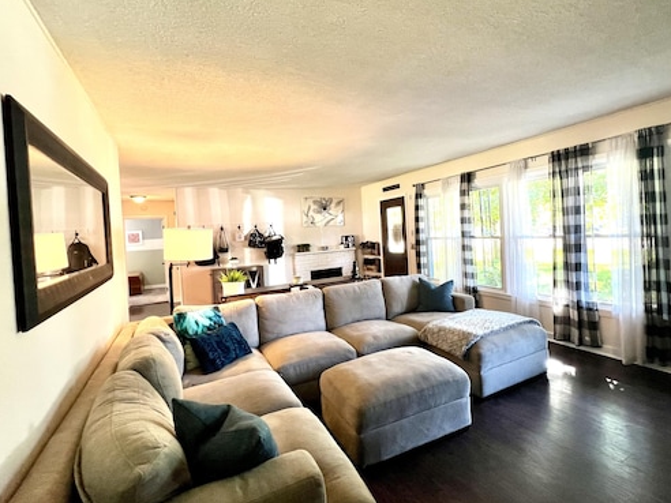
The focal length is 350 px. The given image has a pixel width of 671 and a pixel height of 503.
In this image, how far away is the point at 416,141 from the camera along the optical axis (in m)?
3.84

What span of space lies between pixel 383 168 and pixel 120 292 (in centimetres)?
387

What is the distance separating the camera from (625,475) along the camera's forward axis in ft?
5.83

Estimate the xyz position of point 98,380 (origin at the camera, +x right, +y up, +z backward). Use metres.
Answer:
(-1.11, -0.61, -1.82)

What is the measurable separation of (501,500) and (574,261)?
8.87 feet

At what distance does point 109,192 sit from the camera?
302 centimetres

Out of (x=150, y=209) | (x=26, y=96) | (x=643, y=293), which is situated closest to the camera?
(x=26, y=96)

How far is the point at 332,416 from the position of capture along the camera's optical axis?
2.34m

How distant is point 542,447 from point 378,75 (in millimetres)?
2521

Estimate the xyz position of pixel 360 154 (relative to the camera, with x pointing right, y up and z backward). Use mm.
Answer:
(347, 1262, -4416)

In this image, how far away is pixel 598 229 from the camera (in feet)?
10.9

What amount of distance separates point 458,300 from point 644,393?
175 cm

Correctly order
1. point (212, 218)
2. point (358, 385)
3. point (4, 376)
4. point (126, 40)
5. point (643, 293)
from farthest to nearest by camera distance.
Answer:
point (212, 218), point (643, 293), point (358, 385), point (126, 40), point (4, 376)

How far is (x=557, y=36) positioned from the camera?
1.71m

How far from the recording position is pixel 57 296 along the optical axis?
5.01 ft

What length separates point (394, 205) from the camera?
6.54m

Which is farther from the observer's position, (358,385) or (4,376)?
(358,385)

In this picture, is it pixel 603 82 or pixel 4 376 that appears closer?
pixel 4 376

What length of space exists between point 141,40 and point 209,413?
175 centimetres

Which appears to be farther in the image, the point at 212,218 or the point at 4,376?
the point at 212,218

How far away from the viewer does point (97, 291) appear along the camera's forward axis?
2.35 metres

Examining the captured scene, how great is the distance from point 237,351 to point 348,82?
7.06ft

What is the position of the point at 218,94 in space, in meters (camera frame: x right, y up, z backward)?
(-0.79, 1.09, -2.44)
